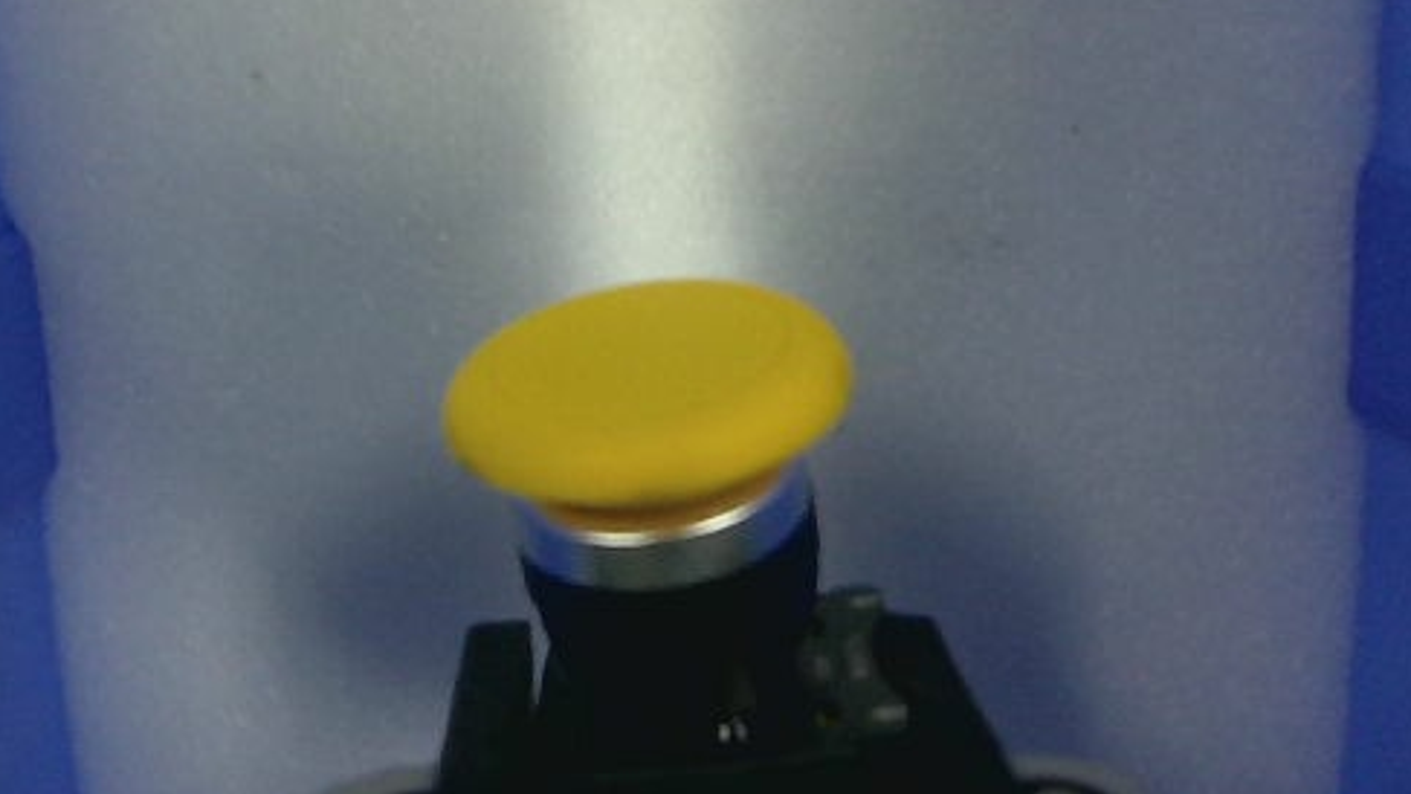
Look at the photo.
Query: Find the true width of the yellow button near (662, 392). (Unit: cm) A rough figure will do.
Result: I'd estimate 4 cm.
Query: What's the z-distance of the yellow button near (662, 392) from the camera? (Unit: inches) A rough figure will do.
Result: Close to 5 in.
